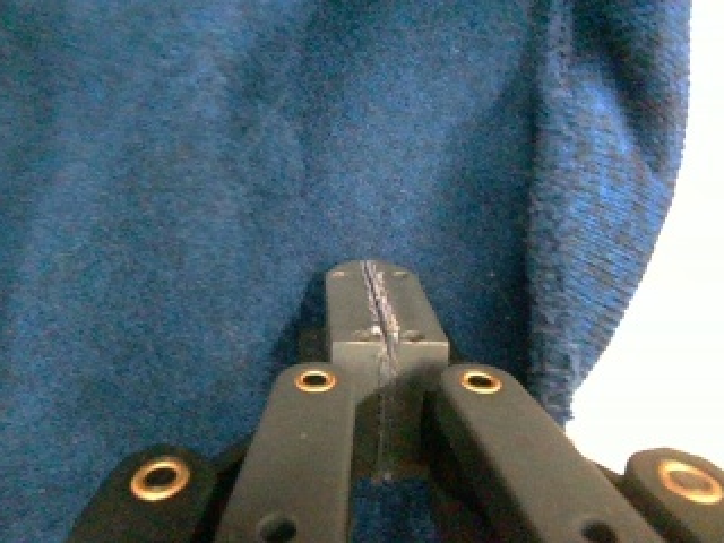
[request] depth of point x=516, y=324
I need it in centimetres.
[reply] 10.7
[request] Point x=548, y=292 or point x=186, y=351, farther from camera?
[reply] point x=186, y=351
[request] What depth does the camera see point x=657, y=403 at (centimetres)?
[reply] 12.7
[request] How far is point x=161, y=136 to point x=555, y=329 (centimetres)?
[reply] 10.2
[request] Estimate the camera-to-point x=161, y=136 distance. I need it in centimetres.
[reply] 12.1
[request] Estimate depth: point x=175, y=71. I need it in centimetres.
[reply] 12.2
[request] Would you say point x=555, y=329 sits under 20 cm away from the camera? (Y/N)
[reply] Y.
